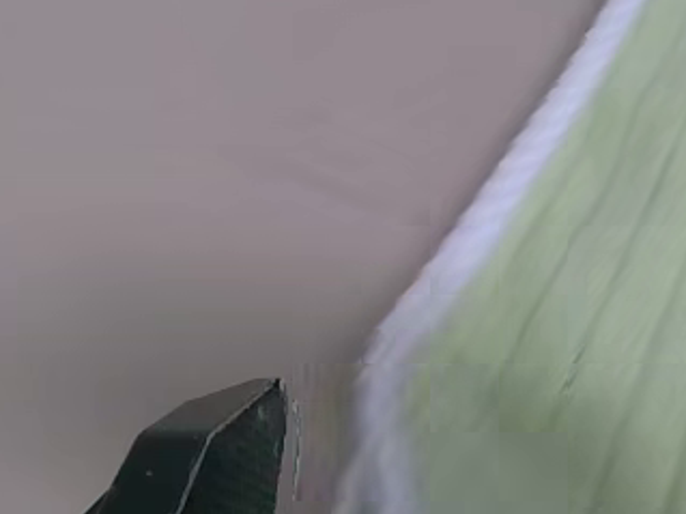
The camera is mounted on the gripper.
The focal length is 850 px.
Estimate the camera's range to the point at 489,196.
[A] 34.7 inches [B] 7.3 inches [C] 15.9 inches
B
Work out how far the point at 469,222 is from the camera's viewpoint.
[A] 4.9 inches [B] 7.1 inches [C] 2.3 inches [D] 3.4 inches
B
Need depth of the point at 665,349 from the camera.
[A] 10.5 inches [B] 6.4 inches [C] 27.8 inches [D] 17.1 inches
B
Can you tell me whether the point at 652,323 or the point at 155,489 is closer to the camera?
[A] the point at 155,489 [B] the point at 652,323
A
